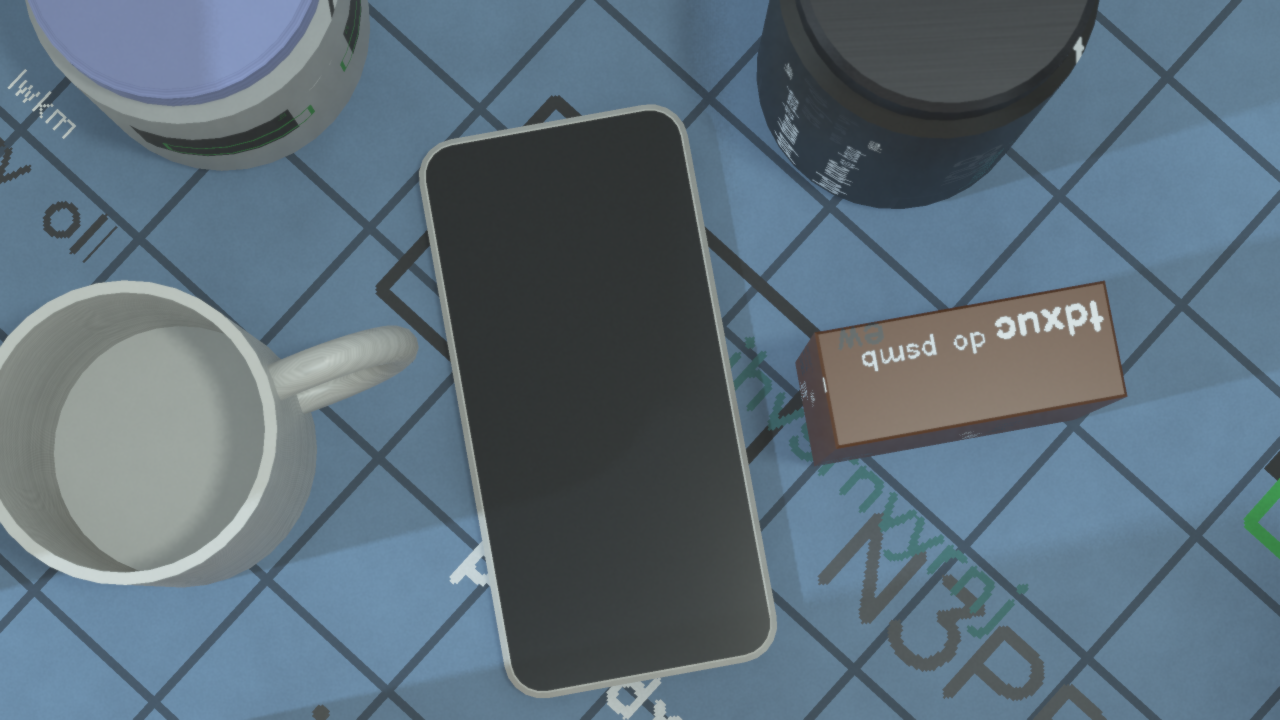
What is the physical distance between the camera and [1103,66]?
82.3 cm

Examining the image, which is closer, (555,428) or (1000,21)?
(1000,21)

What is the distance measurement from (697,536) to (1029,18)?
0.20m

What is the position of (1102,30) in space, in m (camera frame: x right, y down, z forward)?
(0.132, -0.094, 0.824)

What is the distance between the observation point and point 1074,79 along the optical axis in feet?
2.70

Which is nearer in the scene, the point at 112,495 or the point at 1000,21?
the point at 1000,21

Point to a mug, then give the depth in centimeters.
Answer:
(164, 433), 81.0 centimeters

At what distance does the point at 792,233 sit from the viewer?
0.82 m

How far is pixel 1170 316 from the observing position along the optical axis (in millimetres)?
817

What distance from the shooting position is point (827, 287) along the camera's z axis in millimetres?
818

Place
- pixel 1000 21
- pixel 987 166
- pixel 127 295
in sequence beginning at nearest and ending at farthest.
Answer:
pixel 1000 21 < pixel 127 295 < pixel 987 166

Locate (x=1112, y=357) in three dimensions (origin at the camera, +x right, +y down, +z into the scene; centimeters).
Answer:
(11.8, -0.1, 72.5)

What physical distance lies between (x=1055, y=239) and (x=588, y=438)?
5.66 inches

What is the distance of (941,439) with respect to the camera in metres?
0.78

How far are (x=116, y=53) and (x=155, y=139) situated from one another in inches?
2.29

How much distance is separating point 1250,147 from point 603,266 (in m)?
0.19

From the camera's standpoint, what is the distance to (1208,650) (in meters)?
0.81

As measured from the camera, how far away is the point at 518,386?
807 mm
